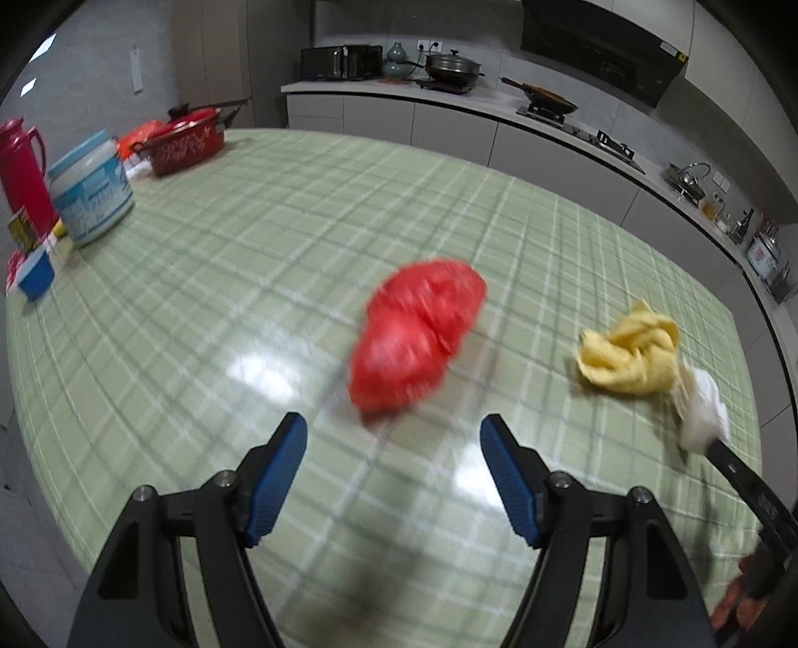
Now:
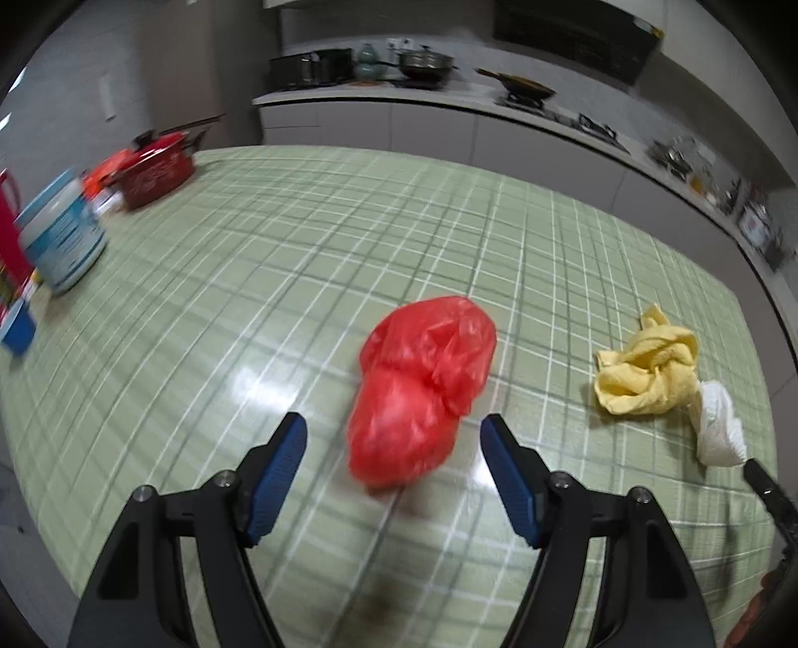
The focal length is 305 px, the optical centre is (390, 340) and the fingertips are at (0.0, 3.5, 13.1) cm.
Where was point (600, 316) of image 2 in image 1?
[589, 304]
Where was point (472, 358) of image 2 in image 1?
[464, 306]
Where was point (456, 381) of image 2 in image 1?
[449, 323]
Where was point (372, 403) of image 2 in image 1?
[375, 335]
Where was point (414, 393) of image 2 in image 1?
[412, 326]
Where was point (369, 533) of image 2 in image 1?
[360, 461]
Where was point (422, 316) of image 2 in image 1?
[425, 271]
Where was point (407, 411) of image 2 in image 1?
[405, 339]
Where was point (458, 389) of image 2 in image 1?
[450, 329]
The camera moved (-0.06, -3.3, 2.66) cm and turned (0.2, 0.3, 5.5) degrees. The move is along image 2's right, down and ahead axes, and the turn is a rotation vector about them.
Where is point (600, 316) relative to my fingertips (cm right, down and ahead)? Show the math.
Same point in image 1: (589, 304)
Lens distortion: too large to triangulate
Depth by eye ≈ 24.0 cm
Right of the camera ≈ 20.1 cm
Down from the camera ≈ -2.3 cm
Offset = (right, down, depth) - fingertips = (20.1, -2.3, 24.0) - (0.0, 3.5, 13.1) = (20.1, -5.8, 10.9) cm
Between the fingers? no
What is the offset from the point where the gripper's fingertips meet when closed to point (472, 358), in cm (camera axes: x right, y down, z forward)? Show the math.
Same point in image 1: (464, 306)
Lens distortion: small
Corrected for the turn = (464, 306) rotated by (-0.2, -0.3, -5.5) degrees = (459, 300)
Parallax in y = 300 - 358 = -58 px
Pixels from centre = 300 - 340 = -40 px
Depth = (focal length · move down - pixels from centre · move ahead) / parallax = (305 · (-3.3) - (-40) · 2.66) / (-58) = (-1006.5 - (-106.4)) / (-58) = -900.1 / (-58) = 15.5 cm
Right of the camera = (x - centre x) · depth / focal length = (472 - 390) · 15.5 / 305 = 4.2 cm
Down from the camera = (y - centre y) · depth / focal length = (358 - 340) · 15.5 / 305 = 0.9 cm
Offset = (right, down, depth) - fingertips = (4.2, 0.9, 15.5) - (0.0, 3.5, 13.1) = (4.2, -2.6, 2.4) cm
Between the fingers? no
